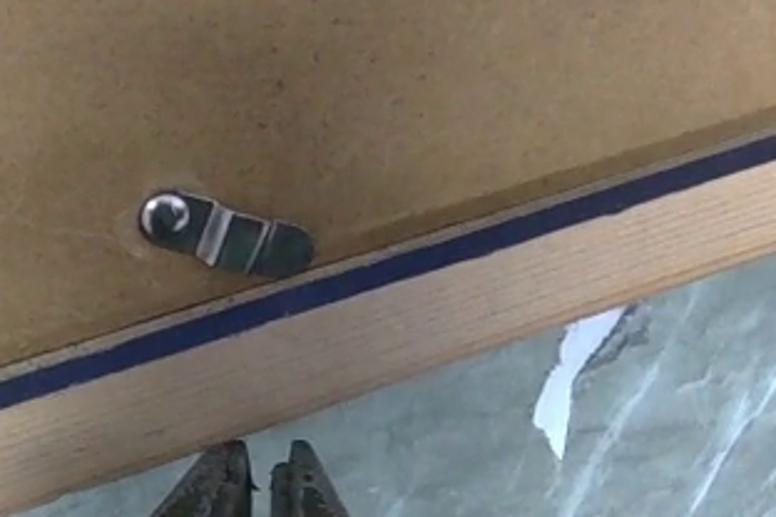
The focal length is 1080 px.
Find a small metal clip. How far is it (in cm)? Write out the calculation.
Location: (244, 244)
Endpoints: (139, 211), (308, 262)
Span in pixels = sqrt((308 - 139)^2 + (262 - 211)^2) = 177 px
Actual span ≈ 2.3 cm
Depth = focal length * actual span / span in pixels = 1080 * 2.3 / 177 = 14.0 cm
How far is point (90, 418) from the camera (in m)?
0.134
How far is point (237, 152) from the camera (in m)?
0.131
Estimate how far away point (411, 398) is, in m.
0.171
